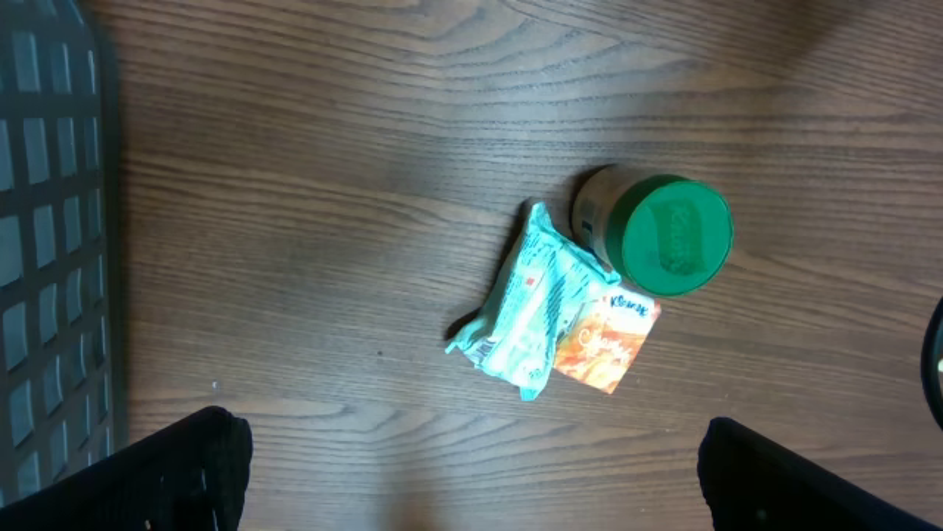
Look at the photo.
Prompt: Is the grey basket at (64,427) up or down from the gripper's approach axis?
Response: down

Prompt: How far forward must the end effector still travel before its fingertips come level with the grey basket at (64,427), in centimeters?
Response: 10.4 centimeters

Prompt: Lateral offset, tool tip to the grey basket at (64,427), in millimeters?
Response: 201 millimeters left

